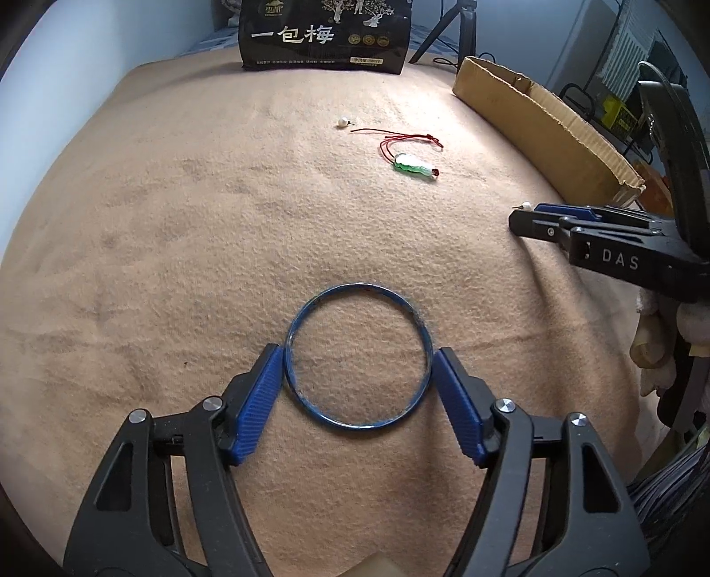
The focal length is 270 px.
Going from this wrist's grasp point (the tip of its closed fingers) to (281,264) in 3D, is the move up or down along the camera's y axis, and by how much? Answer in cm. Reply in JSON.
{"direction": "up", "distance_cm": 4.3}

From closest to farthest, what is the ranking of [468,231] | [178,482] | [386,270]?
[178,482] < [386,270] < [468,231]

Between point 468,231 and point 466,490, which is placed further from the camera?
point 468,231

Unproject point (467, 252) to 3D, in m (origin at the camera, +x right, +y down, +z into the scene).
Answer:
(0.068, -0.017, 0.156)

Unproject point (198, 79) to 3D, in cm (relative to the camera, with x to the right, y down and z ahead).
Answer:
(-22.4, -28.5, 26.0)

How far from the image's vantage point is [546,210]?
0.169 meters

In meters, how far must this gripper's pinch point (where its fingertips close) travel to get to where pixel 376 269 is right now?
0.044

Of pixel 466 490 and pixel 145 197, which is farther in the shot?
pixel 145 197

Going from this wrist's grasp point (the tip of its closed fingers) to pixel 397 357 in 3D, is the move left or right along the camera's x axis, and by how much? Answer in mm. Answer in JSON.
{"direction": "right", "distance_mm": 20}

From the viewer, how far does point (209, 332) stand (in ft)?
0.379

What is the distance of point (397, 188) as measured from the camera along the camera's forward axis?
175 millimetres

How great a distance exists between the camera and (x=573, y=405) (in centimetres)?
11.5

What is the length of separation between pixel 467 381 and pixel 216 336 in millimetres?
110

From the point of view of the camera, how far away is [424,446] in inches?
4.08

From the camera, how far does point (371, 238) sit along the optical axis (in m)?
0.152

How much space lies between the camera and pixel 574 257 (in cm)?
10.4

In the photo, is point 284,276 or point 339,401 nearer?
point 339,401

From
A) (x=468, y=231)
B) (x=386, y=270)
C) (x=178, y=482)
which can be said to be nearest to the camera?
(x=178, y=482)

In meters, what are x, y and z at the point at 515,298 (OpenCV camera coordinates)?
(0.097, 0.011, 0.145)

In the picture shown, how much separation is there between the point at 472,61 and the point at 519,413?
37.3 centimetres

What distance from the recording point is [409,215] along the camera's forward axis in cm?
16.4

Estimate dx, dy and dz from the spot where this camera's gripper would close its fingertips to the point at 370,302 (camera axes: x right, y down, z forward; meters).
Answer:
(0.007, -0.024, 0.004)

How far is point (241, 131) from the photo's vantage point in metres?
0.193

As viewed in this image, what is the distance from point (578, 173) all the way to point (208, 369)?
0.319 meters

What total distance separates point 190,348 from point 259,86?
0.294 metres

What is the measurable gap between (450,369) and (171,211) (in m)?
0.181

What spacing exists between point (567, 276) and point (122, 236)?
1.043 ft
